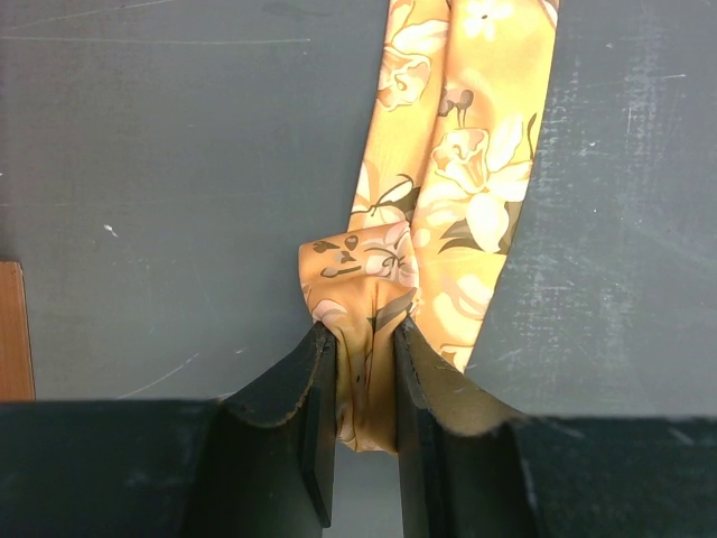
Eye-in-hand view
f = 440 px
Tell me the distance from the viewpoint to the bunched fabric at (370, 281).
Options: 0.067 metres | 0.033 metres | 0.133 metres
0.133 metres

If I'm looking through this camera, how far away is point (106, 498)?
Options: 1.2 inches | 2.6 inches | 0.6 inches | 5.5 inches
1.2 inches

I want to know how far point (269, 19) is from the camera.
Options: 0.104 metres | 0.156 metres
0.156 metres

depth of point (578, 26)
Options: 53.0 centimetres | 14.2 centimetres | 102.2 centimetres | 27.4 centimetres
14.2 centimetres

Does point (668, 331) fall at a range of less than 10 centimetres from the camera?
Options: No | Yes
No

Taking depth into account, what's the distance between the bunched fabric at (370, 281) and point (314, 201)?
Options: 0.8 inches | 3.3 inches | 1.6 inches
1.6 inches

